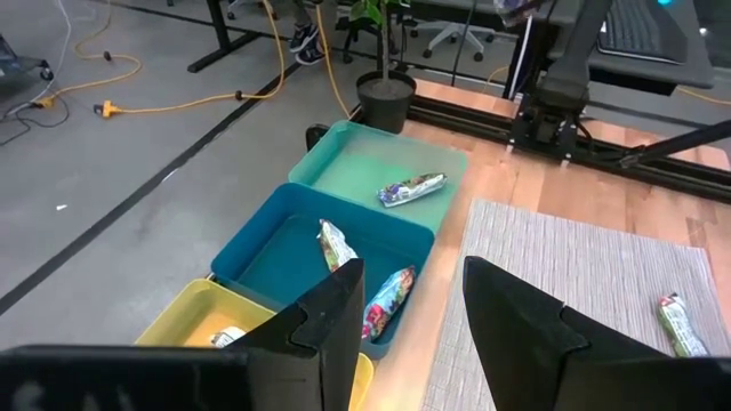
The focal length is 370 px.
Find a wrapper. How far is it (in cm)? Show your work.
Position in the image: (407, 190)
Endpoints: (380, 199), (445, 179)
Size in pixels = sqrt((445 - 380)^2 + (199 - 179)^2) = 68 px
Physical size: about 12.1 cm
Distance = focal length * physical size / size in pixels = 370 * 12.1 / 68 = 65.8 cm
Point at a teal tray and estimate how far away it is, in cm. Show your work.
Position in the image: (361, 159)
Endpoints: (315, 145), (455, 195)
Size in pixels = sqrt((455 - 315)^2 + (195 - 145)^2) = 149 px
Physical size: about 26.4 cm
Distance = focal length * physical size / size in pixels = 370 * 26.4 / 149 = 65.6 cm
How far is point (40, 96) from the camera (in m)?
2.49
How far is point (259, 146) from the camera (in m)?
2.16
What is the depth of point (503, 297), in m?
0.08
